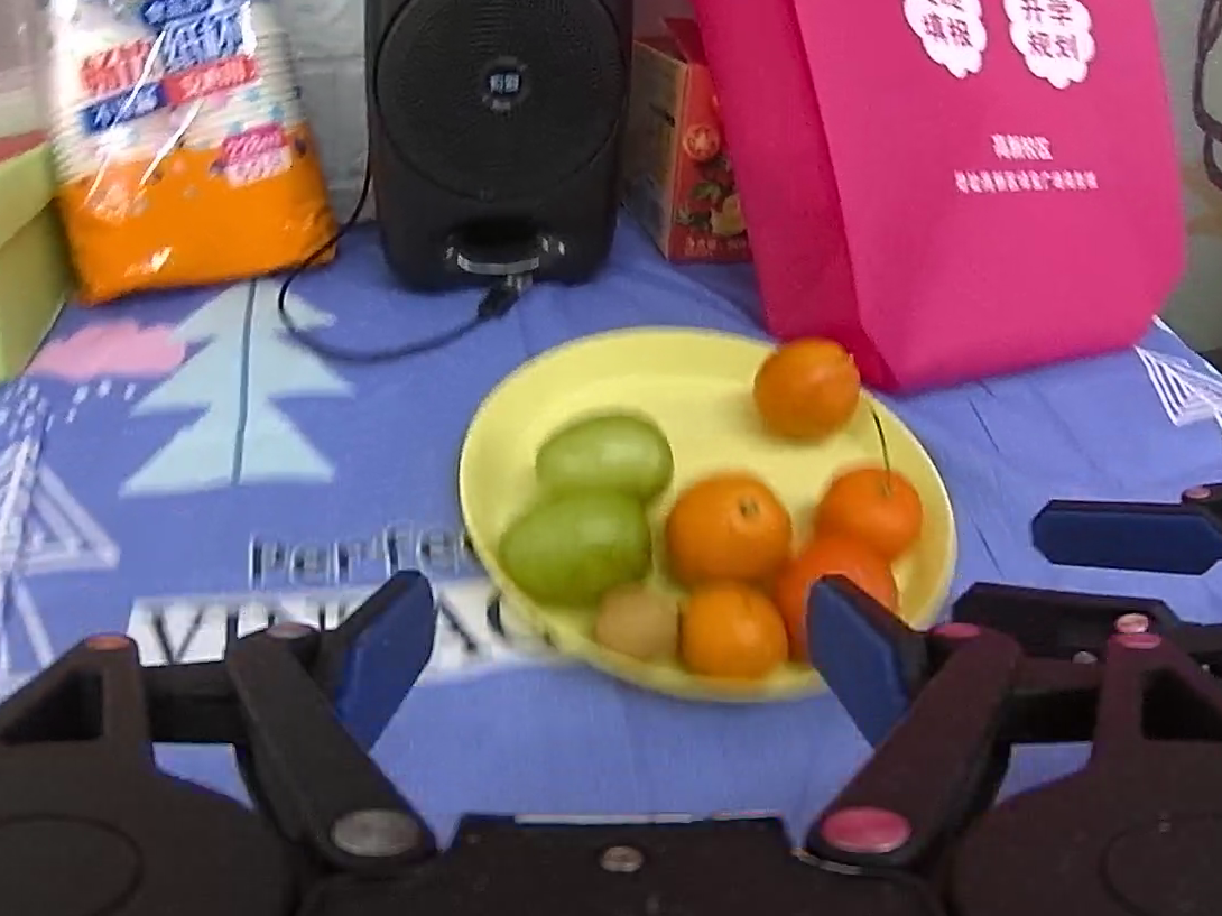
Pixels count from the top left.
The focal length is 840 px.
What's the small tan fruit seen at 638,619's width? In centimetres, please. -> 2.5
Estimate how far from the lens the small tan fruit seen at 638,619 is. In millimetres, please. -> 245
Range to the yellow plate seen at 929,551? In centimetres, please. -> 28.9
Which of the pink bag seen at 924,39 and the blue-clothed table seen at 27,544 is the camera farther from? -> pink bag
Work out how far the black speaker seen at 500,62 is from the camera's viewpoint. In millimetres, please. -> 367
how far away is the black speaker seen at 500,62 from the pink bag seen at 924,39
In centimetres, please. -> 20.7
